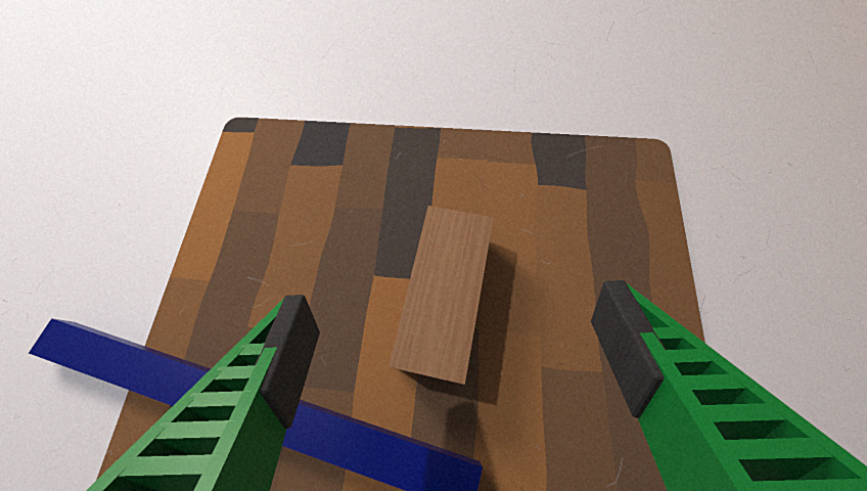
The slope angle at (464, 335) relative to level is 0°.
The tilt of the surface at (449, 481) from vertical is 90°.
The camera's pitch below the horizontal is 69°.
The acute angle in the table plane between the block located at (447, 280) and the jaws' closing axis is 76°.
